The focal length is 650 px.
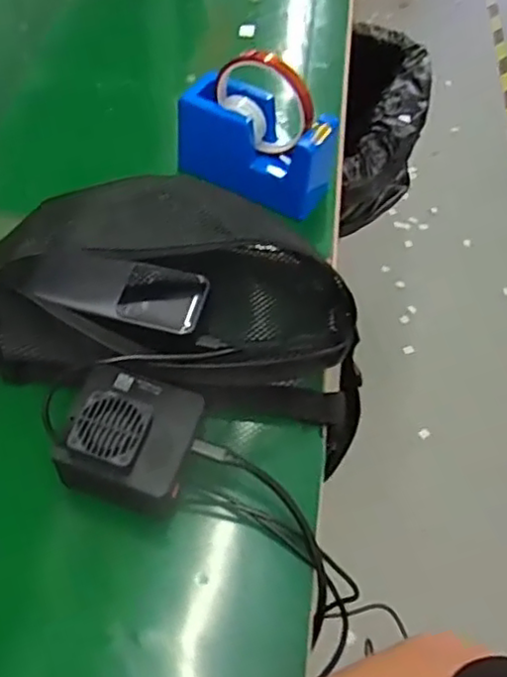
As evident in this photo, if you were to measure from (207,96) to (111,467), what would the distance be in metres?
0.330

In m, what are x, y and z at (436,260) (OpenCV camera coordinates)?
(0.446, -0.196, 1.658)

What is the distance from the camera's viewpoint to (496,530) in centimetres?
133.7

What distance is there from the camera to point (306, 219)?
0.569 meters

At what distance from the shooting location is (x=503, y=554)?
1.323m

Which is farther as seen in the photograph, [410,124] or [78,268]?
[410,124]

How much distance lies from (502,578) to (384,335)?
0.522 meters

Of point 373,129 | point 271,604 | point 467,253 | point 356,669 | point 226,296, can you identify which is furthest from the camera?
point 467,253

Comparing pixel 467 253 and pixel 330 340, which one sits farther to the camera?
pixel 467 253

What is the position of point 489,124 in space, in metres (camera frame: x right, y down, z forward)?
(0.606, -0.558, 1.747)

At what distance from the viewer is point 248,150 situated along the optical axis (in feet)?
1.785

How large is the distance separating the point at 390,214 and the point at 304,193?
1113 millimetres

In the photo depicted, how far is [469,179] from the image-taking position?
1.690 meters

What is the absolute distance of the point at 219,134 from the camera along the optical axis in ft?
1.780

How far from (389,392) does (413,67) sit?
2.235 feet

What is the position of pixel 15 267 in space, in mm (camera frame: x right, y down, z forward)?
(-162, -49, 423)

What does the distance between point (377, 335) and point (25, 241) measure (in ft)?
3.658

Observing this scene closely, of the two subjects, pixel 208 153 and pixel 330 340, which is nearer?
pixel 330 340

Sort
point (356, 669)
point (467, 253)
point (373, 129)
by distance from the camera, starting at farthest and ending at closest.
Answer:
1. point (467, 253)
2. point (373, 129)
3. point (356, 669)

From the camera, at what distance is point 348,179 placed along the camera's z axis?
35.72 inches

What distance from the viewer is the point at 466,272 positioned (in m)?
1.623

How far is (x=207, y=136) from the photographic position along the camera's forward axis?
0.548 metres

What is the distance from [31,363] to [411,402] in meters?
1.109
